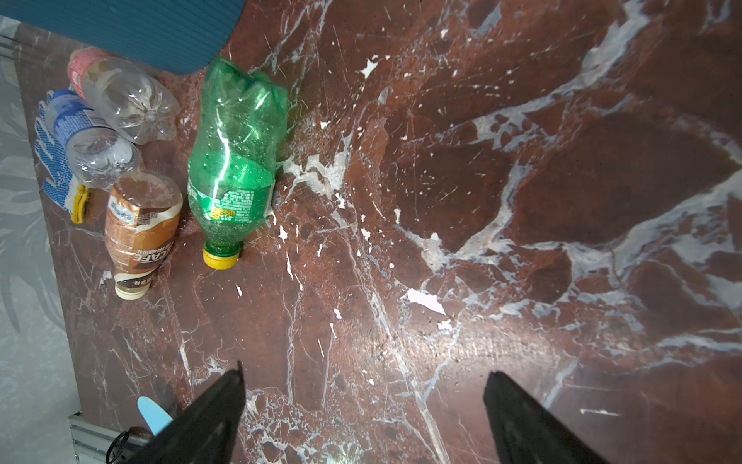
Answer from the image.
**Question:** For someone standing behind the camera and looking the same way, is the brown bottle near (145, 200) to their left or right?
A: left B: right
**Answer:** A: left

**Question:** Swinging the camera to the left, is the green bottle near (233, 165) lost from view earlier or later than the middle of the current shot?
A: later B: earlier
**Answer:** A: later

